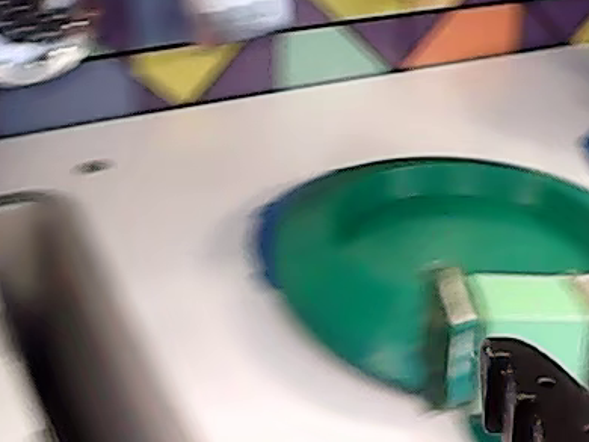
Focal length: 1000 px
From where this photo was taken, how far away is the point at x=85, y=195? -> Around 30.7 centimeters.
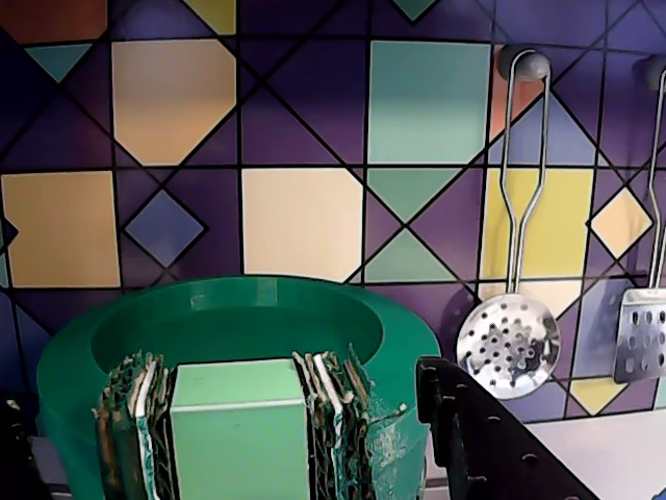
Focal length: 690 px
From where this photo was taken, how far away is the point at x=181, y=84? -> Around 25.4 centimeters.
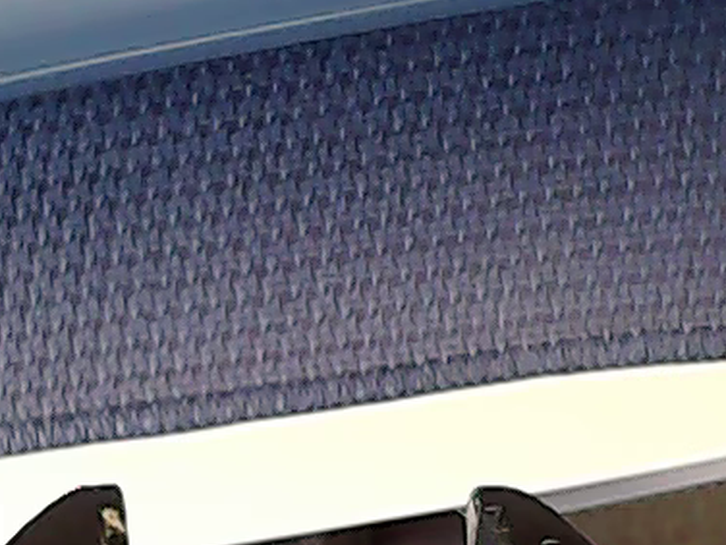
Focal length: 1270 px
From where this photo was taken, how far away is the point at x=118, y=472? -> Around 35.1 centimeters.
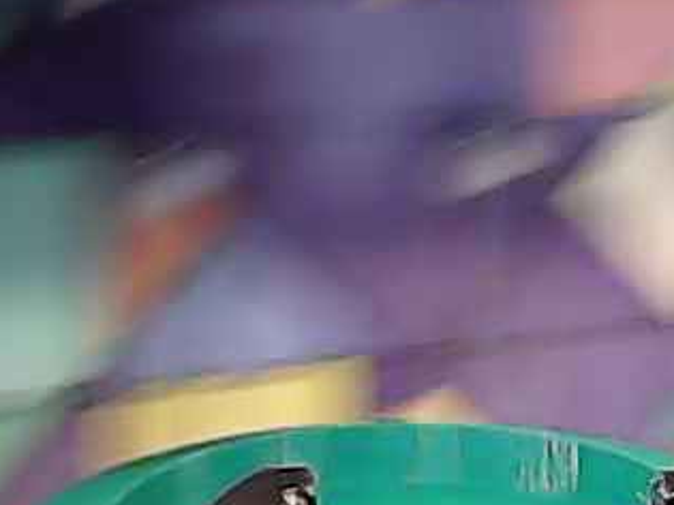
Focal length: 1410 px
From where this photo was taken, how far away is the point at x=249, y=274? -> Around 29.8 centimeters.
